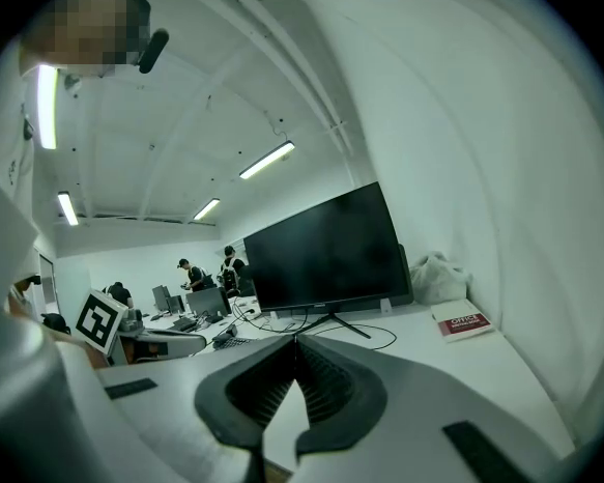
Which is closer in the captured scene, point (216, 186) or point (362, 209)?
point (362, 209)

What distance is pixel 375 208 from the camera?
1.467ft

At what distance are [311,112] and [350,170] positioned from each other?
1.218 meters

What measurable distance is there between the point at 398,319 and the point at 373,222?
334 mm

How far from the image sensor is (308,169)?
10.776 feet

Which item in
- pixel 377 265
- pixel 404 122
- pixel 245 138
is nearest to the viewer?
pixel 377 265

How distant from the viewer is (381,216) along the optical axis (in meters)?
0.439

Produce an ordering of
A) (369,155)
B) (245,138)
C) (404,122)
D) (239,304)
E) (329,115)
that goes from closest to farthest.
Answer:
(404,122) < (239,304) < (329,115) < (245,138) < (369,155)

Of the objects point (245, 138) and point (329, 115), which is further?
point (245, 138)

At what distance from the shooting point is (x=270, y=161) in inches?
95.26

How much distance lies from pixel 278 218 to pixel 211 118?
2.312m

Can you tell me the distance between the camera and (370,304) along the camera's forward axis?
1.846ft

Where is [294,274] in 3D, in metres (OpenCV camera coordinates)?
(-0.027, 0.122, 0.576)

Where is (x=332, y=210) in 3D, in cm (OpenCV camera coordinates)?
(9.8, -10.1, 50.8)

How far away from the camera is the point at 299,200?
3.324 metres

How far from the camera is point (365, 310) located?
1.907ft

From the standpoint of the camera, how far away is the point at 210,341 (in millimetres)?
644

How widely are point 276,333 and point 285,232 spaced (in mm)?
433

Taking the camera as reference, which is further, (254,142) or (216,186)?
(216,186)

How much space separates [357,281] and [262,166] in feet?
8.482

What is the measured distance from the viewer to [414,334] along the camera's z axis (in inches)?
13.29

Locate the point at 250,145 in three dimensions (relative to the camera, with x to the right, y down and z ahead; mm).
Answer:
(-932, -1767, 2577)

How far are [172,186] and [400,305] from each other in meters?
4.162
